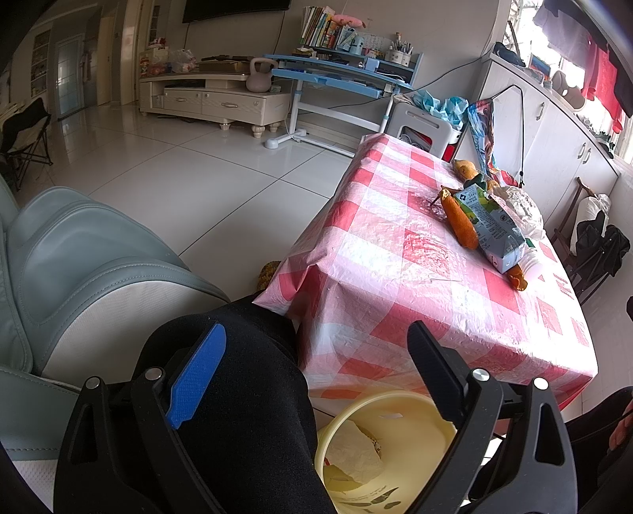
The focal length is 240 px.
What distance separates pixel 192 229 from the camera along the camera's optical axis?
2.596 feet

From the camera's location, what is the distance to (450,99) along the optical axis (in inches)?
37.10

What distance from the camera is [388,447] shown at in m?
0.373

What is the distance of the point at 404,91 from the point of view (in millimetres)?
1075

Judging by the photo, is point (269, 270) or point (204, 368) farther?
point (269, 270)

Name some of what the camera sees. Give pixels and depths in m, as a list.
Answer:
- bin (400,407): 0.319 m

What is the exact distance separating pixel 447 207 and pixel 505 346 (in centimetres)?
19.0

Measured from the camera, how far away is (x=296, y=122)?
1569 millimetres

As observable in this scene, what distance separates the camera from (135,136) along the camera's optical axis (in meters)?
1.324

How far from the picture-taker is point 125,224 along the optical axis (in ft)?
1.055

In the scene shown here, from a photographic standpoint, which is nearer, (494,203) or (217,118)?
(494,203)

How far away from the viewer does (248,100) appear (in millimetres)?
1270

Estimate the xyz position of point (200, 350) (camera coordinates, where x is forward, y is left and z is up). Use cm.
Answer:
(8.4, 4.5, -3.7)

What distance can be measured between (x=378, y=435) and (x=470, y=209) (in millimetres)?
460

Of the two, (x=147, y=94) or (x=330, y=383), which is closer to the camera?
(x=330, y=383)

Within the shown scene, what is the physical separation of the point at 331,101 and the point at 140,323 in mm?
1643

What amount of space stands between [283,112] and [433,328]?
5.428 feet

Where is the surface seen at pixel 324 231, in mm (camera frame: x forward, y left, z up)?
(224, -9, 24)
